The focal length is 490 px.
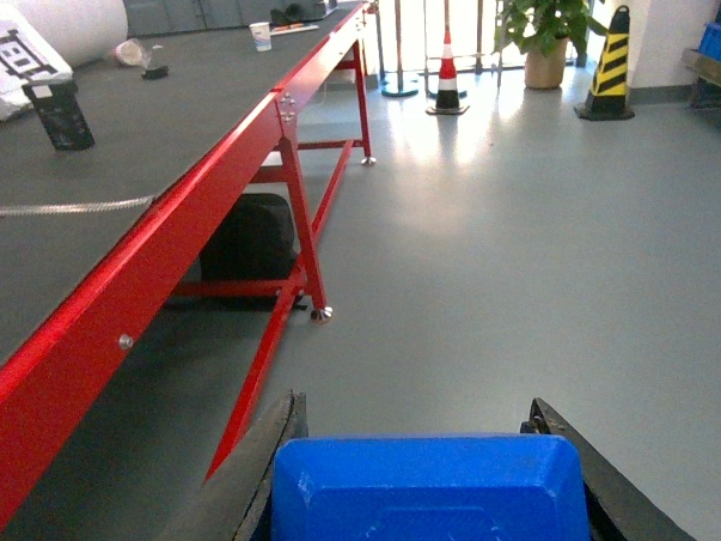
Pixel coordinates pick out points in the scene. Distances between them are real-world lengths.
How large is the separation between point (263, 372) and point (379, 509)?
4.573 feet

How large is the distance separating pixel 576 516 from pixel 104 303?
63.0cm

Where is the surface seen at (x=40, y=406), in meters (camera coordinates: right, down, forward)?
(-0.322, 0.137, 0.489)

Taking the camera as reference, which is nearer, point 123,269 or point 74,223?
point 123,269

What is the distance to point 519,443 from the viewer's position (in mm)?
67

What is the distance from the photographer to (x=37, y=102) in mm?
968

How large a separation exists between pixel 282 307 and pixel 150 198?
873 mm

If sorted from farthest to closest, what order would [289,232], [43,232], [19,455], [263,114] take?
[289,232], [263,114], [43,232], [19,455]

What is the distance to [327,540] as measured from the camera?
0.059 m

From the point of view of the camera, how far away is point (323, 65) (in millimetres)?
1756

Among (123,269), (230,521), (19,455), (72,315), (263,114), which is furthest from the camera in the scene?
(263,114)

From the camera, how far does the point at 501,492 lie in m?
0.058

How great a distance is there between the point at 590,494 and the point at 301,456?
0.042m

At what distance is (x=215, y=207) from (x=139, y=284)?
27.6 cm

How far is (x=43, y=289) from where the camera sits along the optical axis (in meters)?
0.593

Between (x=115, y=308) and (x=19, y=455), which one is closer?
(x=19, y=455)

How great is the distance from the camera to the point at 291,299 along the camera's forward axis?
5.486ft

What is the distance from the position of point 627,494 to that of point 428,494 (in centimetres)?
3.2

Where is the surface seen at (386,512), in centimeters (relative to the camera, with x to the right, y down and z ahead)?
(0.3, 3.1, 5.9)

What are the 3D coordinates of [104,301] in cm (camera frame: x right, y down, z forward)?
(-31.0, 3.8, 59.3)

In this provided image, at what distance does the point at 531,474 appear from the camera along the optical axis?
6.1cm

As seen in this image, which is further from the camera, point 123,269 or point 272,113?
point 272,113

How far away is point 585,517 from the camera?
0.207 feet
